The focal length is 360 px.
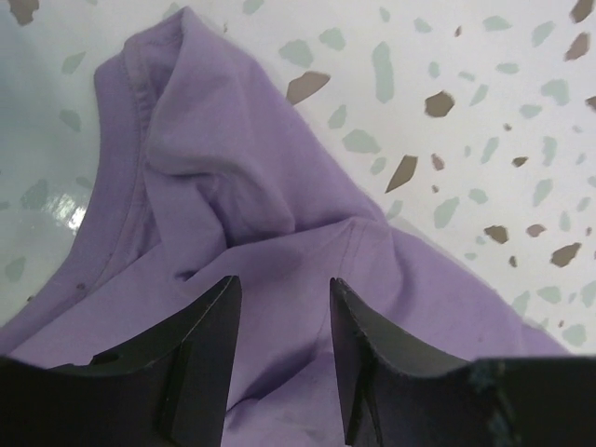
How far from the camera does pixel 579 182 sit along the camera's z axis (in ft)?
0.786

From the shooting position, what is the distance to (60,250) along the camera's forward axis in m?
0.180

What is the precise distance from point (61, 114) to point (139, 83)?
0.040 metres

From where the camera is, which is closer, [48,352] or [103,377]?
[103,377]

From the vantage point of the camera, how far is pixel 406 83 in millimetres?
205

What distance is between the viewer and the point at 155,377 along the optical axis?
61mm

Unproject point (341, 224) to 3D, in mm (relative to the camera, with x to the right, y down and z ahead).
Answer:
(18, -1, 176)

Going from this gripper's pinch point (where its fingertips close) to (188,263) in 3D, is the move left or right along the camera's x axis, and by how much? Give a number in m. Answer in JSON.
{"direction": "left", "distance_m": 0.046}

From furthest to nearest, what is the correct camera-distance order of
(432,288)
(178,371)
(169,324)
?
(432,288) > (169,324) > (178,371)

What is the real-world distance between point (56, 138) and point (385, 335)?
0.176 metres

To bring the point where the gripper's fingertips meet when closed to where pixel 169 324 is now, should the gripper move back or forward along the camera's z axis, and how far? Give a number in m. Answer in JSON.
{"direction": "back", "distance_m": 0.053}

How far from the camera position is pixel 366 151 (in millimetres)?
206

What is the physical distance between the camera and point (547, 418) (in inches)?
1.22

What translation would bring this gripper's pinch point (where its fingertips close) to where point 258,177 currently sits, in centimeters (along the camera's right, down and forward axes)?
(-1.2, -4.6, 1.1)

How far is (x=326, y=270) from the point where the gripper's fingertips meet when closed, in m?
0.043

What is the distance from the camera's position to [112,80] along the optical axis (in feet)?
0.552

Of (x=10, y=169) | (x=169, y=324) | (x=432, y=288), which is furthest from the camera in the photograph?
(x=432, y=288)

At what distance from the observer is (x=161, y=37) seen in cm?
16.9

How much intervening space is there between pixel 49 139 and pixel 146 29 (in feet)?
0.229

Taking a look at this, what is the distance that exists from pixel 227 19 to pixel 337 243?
12.5 cm

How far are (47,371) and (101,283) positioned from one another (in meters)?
0.159

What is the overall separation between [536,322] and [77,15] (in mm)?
325

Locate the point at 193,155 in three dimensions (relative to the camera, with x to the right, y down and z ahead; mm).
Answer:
(-48, -31, 156)

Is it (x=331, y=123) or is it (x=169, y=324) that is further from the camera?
(x=331, y=123)

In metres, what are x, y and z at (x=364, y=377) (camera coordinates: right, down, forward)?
(0.012, 0.031, 0.074)

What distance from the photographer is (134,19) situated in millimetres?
171

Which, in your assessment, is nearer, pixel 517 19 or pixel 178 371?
pixel 178 371
